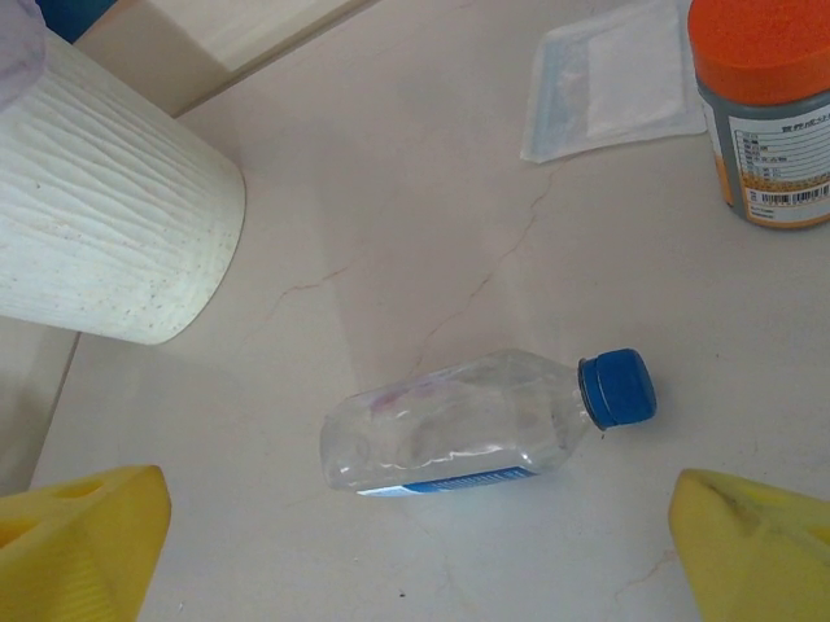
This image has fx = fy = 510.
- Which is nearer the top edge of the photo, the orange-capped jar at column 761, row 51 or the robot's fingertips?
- the orange-capped jar at column 761, row 51
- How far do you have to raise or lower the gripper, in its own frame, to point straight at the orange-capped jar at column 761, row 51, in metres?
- up: 0.074 metres
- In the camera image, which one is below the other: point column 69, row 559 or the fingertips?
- point column 69, row 559
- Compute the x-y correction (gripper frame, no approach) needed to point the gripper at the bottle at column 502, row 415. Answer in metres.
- right: 0.036 metres, then down: 0.065 metres
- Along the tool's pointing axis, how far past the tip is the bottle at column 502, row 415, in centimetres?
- about 10.6 centimetres
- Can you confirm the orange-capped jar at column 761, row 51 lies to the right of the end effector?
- yes
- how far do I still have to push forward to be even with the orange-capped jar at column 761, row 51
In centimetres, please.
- about 9.3 centimetres
